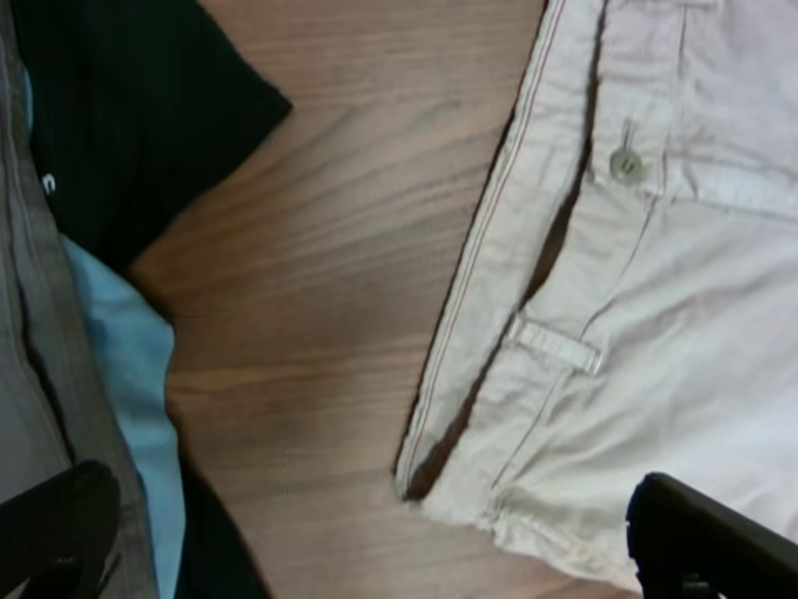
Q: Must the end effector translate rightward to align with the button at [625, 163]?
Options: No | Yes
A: Yes
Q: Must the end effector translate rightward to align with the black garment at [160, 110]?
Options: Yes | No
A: No
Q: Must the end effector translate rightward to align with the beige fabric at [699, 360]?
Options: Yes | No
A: Yes
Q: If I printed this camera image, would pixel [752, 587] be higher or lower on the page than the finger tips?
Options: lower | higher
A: lower
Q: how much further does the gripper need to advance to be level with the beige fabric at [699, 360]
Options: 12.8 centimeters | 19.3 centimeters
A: 19.3 centimeters
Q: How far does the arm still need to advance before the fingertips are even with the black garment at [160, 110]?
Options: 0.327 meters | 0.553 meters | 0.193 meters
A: 0.193 meters
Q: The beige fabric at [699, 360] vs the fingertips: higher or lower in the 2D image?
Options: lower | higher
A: higher
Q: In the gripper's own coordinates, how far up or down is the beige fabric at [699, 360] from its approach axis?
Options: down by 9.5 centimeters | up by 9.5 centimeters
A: down by 9.5 centimeters
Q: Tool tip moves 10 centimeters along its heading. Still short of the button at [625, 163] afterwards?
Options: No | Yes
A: Yes
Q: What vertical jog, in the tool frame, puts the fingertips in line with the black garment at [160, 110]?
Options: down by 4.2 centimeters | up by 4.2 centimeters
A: up by 4.2 centimeters
